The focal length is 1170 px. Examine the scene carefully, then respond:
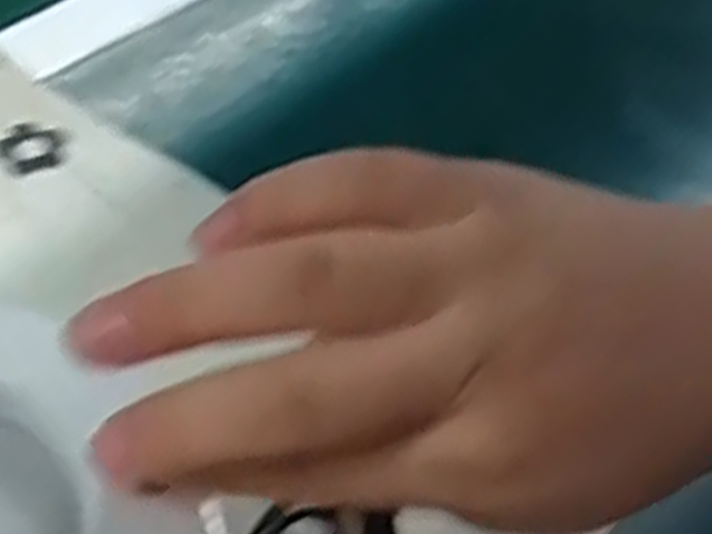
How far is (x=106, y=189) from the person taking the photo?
45.1 cm

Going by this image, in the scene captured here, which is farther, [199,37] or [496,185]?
[199,37]

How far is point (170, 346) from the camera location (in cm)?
20.6

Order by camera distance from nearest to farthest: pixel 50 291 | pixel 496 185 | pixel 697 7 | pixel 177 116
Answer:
pixel 496 185 → pixel 50 291 → pixel 177 116 → pixel 697 7

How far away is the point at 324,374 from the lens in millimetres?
199

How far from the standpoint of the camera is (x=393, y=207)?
8.25 inches

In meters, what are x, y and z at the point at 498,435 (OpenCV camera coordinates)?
(0.025, 0.030, 0.208)

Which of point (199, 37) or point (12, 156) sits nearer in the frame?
point (12, 156)

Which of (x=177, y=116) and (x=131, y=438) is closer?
(x=131, y=438)

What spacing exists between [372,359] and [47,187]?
0.281 meters

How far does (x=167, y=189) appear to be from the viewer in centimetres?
45.2

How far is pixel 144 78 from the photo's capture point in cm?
51.5

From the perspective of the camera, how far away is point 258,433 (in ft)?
0.659

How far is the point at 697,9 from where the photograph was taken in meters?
0.657

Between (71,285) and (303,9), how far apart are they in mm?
190

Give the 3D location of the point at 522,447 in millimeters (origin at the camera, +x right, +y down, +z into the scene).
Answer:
(30, 33, 211)

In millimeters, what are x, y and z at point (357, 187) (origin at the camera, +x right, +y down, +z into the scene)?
(0, -14, 211)

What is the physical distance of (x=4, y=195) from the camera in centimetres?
44.5

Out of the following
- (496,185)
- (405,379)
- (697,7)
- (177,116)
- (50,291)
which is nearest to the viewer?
(405,379)

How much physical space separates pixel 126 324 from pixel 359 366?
42 millimetres

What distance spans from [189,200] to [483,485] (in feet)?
0.842

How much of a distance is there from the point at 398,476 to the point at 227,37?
358 millimetres

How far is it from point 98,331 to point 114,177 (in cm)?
25.6
